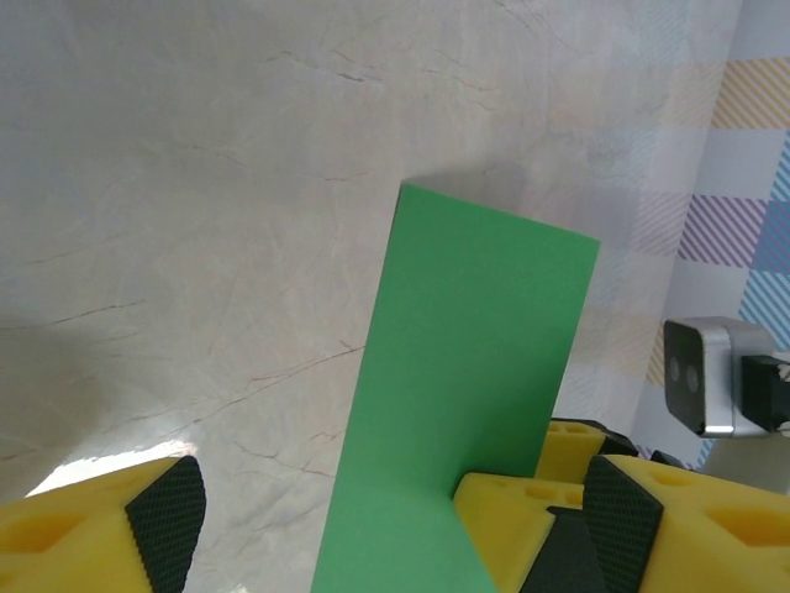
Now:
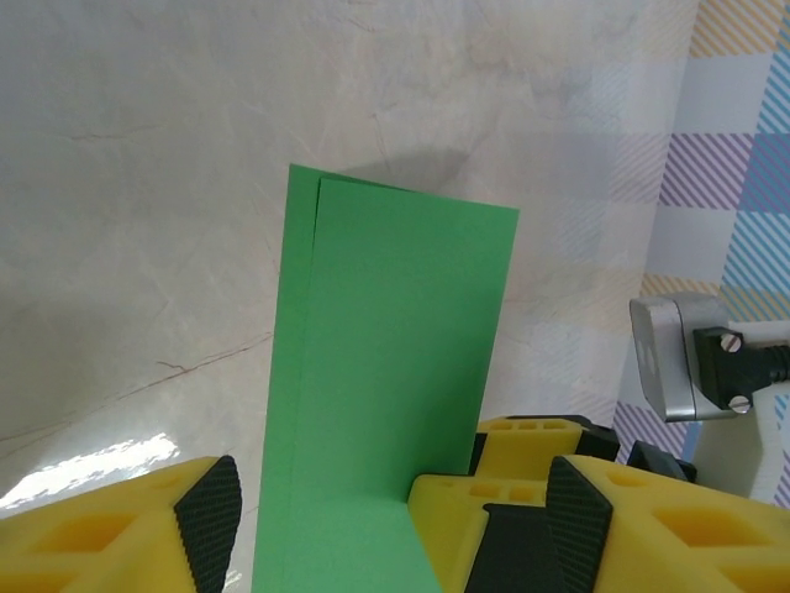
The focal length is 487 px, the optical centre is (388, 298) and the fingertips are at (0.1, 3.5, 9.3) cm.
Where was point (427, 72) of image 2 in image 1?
[519, 139]
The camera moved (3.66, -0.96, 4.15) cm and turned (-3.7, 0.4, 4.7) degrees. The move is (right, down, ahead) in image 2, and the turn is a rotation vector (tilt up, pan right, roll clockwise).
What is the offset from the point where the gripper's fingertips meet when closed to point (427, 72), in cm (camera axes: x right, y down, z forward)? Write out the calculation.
Match in image 1: (519, 139)
Lens distortion: small
Without the rotation = (519, 139) rotated by (3.7, -0.4, -4.7) degrees = (503, 93)
Disparity in x = 503 - 427 = 76 px
Pixels from centre = 503 - 388 = 115 px
Depth = (focal length × move right - pixels from centre × move ahead) / disparity = (487 × 3.66 - 115 × 4.15) / 76 = (1782.42 - 477.25) / 76 = 1305.17 / 76 = 17.2 cm
Right of the camera = (x - centre x) × depth / focal length = (427 - 388) × 17.2 / 487 = 1.4 cm
Down from the camera = (y - centre y) × depth / focal length = (72 - 298) × 17.2 / 487 = -8.0 cm
Offset = (right, down, depth) - fingertips = (1.4, -8.0, 17.2) - (0.1, 3.5, 9.3) = (1.3, -11.5, 7.9) cm
Between the fingers? no
